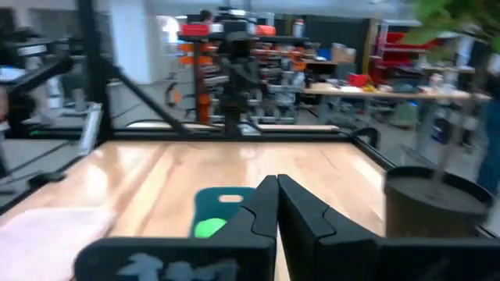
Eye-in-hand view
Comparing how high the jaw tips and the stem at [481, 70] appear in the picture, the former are lower.
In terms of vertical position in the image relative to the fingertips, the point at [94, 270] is further down.
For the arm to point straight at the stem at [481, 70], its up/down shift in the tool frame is 3.3 cm up.
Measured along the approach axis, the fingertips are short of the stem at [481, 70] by 17.1 cm.
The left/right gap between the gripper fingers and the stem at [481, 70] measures 22.5 cm to the right.
